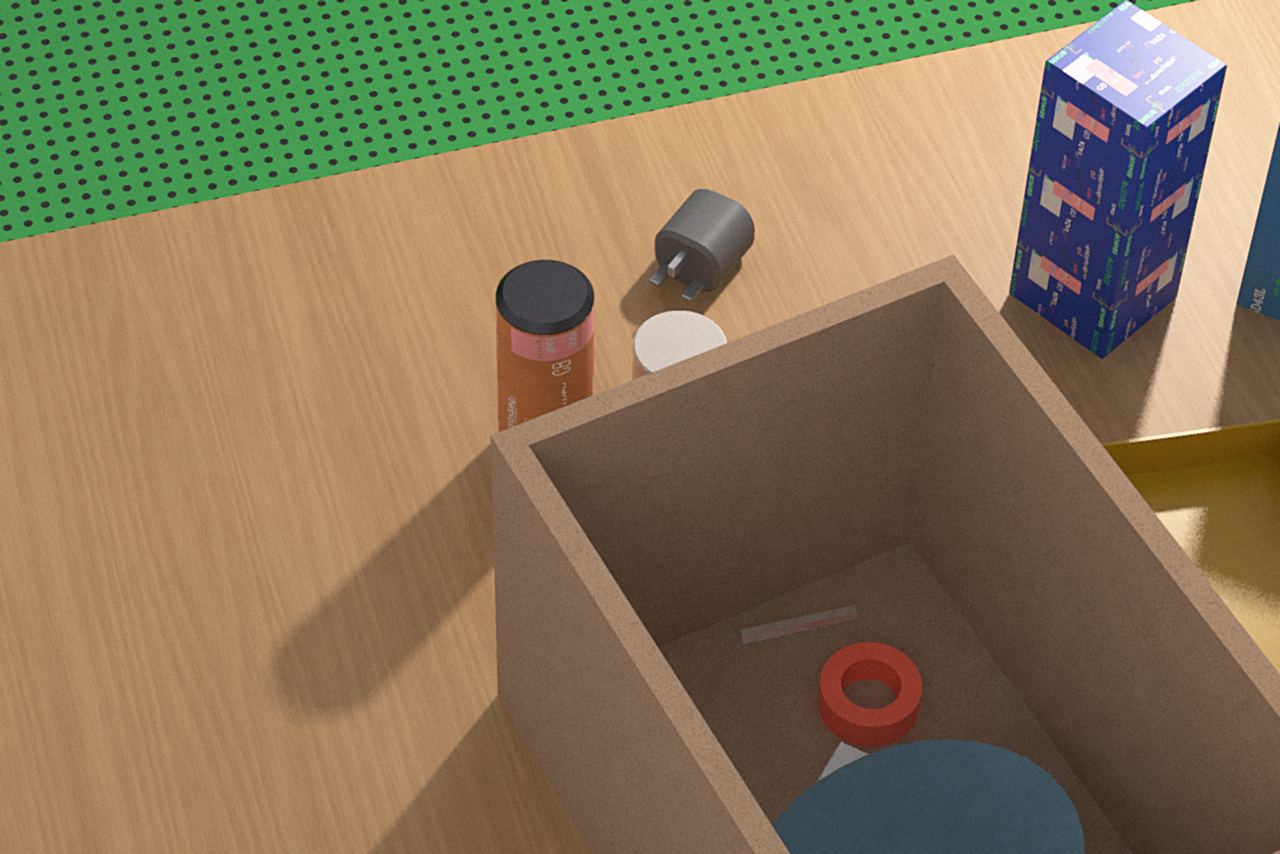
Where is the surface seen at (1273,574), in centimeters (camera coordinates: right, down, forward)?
(34.8, 8.1, 182.2)

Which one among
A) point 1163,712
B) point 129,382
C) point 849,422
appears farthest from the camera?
point 129,382

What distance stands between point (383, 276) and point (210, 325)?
0.106m

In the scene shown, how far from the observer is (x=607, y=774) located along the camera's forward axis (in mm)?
1624

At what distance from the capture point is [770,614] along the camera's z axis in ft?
5.901

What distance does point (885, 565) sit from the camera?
1.821 m

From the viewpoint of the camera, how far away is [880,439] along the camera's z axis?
68.53 inches

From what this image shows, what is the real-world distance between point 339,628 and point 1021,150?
537 millimetres

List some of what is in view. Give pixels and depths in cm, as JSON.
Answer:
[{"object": "plug", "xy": [702, 242], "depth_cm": 191.9}]

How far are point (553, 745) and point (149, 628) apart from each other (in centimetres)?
24.4

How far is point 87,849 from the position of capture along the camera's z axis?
1701 millimetres

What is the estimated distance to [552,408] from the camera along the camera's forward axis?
1.803 meters

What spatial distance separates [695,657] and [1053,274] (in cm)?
32.3

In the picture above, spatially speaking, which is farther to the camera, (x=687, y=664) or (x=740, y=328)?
(x=740, y=328)

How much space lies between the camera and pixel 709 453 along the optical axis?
1.672 meters

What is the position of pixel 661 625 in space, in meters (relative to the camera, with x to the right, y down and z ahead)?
(0.011, 0.106, 1.769)

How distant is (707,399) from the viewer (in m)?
1.637

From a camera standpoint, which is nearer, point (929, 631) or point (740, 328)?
point (929, 631)
